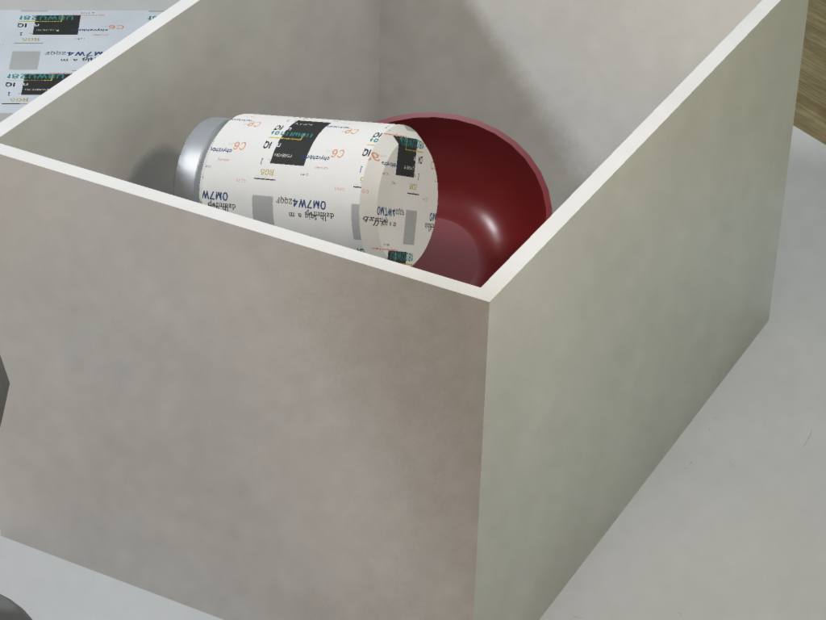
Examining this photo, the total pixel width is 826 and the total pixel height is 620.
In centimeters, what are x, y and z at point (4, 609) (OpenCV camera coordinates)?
(-18.5, 13.6, 109.0)

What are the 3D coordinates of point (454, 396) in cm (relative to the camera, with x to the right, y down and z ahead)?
(1.7, 3.6, 100.7)

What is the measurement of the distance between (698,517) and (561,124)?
0.267 metres

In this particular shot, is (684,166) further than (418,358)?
Yes

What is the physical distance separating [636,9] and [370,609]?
39.9 cm

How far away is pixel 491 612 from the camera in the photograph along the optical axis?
108.3 centimetres

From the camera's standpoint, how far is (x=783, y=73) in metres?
1.266

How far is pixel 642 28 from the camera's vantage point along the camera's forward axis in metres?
1.317

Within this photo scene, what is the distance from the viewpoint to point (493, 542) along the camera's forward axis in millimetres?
1059

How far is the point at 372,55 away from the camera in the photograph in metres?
1.403

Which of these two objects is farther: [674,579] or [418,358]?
[674,579]

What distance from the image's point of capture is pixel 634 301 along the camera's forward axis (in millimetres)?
1145

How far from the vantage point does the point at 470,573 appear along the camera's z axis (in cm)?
105.1

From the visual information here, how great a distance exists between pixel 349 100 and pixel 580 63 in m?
0.139

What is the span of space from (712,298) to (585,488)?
0.522 ft

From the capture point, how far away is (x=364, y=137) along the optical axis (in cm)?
112.1

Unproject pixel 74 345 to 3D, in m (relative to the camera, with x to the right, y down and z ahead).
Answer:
(-0.155, 0.016, 1.102)

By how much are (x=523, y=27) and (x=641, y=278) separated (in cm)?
25.8

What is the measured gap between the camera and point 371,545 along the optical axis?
1072 mm

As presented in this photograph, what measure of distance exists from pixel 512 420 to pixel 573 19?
36.7 centimetres

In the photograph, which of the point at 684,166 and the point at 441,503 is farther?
the point at 684,166
